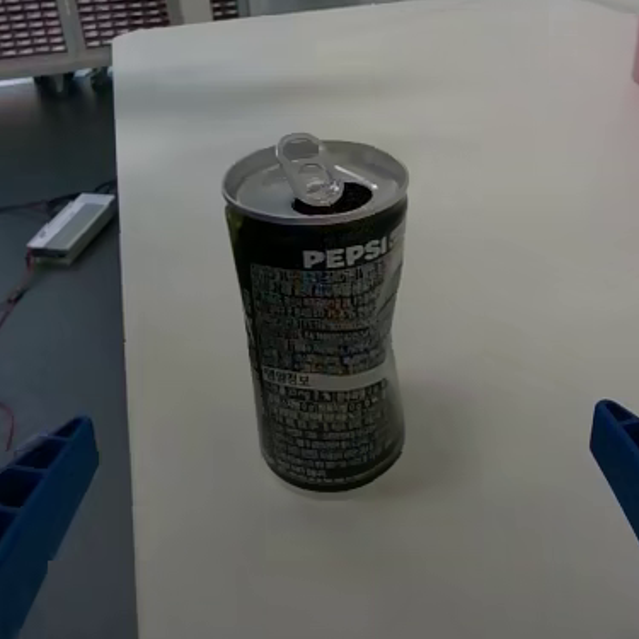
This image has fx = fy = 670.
the can @ column 316, row 316 major axis length (inches): 4.4
measured depth of the can @ column 316, row 316 (inches): 7.1
width of the can @ column 316, row 316 (inches): 1.7
